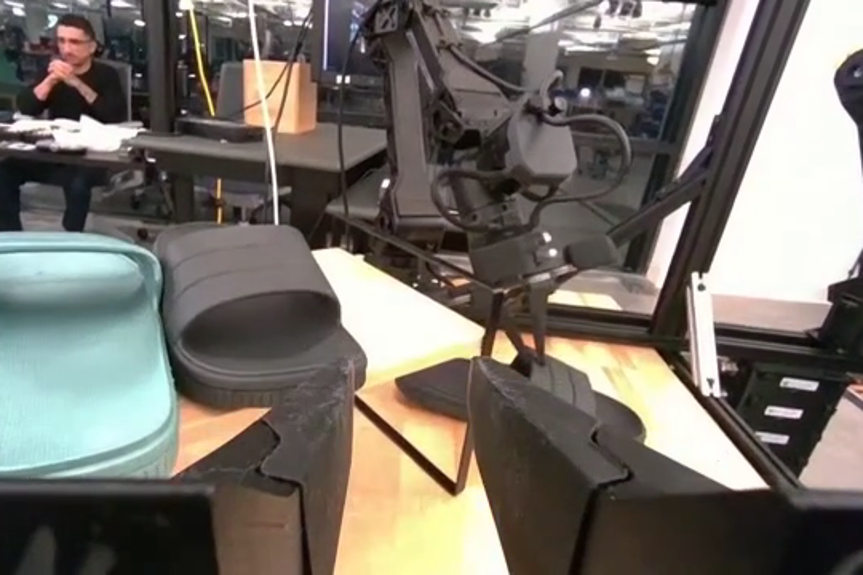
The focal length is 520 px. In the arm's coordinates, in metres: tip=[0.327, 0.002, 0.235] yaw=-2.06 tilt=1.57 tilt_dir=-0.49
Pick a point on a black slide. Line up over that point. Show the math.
Black slide: at (256, 333)
Spot straight below the gripper: below the picture
Error right in the picture ≈ -0.060 m
Error up in the picture ≈ 0.143 m
Picture right, in the arm's axes = (cos(yaw), sin(yaw)) = (cos(-2.06), sin(-2.06)) = (-0.470, -0.883)
Picture up, in the arm's axes = (-sin(yaw), cos(yaw)) = (0.883, -0.470)
Move = error right * picture right + error up * picture up = -0.060 * (-0.470, -0.883) + 0.143 * (0.883, -0.470) = (0.154, -0.014) m
Goal = tip + move = (0.327, 0.002) + (0.154, -0.014) = (0.481, -0.012) m
Length of the move = sqrt(0.154^2 + (-0.014)^2) = 0.155 m
Lined up already (within 0.02 m)? 0.155 >= 0.02, so no
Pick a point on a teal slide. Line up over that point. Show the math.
Teal slide: at (47, 296)
Spot straight below the gripper: below the picture
Error right in the picture ≈ -0.182 m
Error up in the picture ≈ 0.169 m
Picture right, in the arm's axes = (cos(yaw), sin(yaw)) = (cos(-2.06), sin(-2.06)) = (-0.470, -0.883)
Picture up, in the arm's axes = (-sin(yaw), cos(yaw)) = (0.883, -0.470)
Move = error right * picture right + error up * picture up = -0.182 * (-0.470, -0.883) + 0.169 * (0.883, -0.470) = (0.235, 0.081) m
Goal = tip + move = (0.327, 0.002) + (0.235, 0.081) = (0.562, 0.083) m
Length of the move = sqrt(0.235^2 + 0.081^2) = 0.249 m
Lined up already (within 0.02 m)? 0.249 >= 0.02, so no
